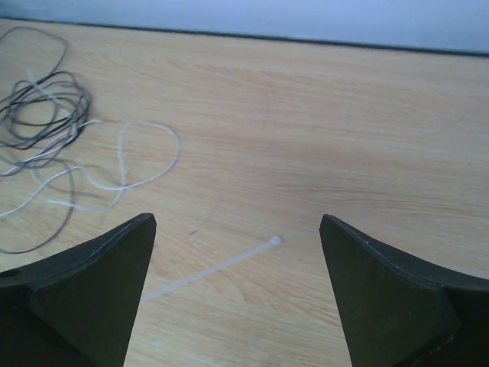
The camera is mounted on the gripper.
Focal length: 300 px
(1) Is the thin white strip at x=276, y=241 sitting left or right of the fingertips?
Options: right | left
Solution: right
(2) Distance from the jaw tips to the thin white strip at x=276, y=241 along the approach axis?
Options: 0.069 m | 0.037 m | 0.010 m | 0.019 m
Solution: 0.069 m
